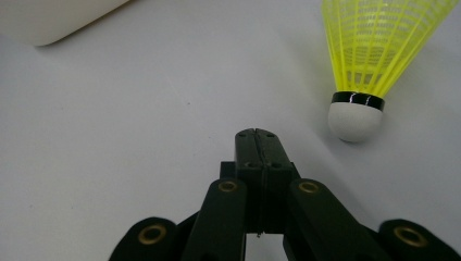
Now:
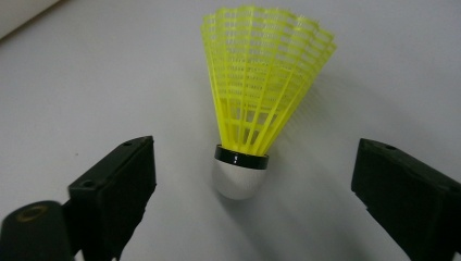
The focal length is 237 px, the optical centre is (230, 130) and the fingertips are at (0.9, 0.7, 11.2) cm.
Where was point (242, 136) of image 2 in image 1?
[364, 80]
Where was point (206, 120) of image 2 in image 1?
[311, 80]
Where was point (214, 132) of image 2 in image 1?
[319, 91]
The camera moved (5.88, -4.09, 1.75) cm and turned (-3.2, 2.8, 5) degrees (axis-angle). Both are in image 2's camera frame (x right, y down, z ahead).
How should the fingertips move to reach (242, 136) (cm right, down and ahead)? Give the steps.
In image 1: (364, 80)
Lens distortion: small
Corrected for the turn = (364, 80) rotated by (3.2, -2.8, -5) degrees = (346, 57)
Shift in x = 346 − 242 = 104 px
Pixels from centre = 346 − 230 = 116 px
Depth = (focal length × move right − pixels from centre × move ahead) / shift = (237 × 5.88 − 116 × 1.75) / 104 = (1393.56 − 203) / 104 = 1190.56 / 104 = 11.4 cm
Right of the camera = (x − centre x) × depth / focal length = (242 − 230) × 11.4 / 237 = 0.6 cm
Down from the camera = (y − centre y) × depth / focal length = (136 − 130) × 11.4 / 237 = 0.3 cm
From the fingertips = (right, down, depth) − fingertips = (0.6, 0.3, 11.4) − (0.9, 0.7, 11.2) = (-0.3, -0.4, 0.2) cm
Between the fingers? yes
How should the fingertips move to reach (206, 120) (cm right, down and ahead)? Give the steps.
In image 1: (311, 80)
Lens distortion: small
Corrected for the turn = (311, 80) rotated by (3.2, -2.8, -5) degrees = (294, 60)
Shift in x = 294 − 206 = 88 px
Pixels from centre = 294 − 230 = 64 px
Depth = (focal length × move right − pixels from centre × move ahead) / shift = (237 × 5.88 − 64 × 1.75) / 88 = (1393.56 − 112) / 88 = 1281.56 / 88 = 14.6 cm
Right of the camera = (x − centre x) × depth / focal length = (206 − 230) × 14.6 / 237 = -1.5 cm
Down from the camera = (y − centre y) × depth / focal length = (120 − 130) × 14.6 / 237 = -0.6 cm
From the fingertips = (right, down, depth) − fingertips = (-1.5, -0.6, 14.6) − (0.9, 0.7, 11.2) = (-2.4, -1.3, 3.4) cm
Between the fingers? no
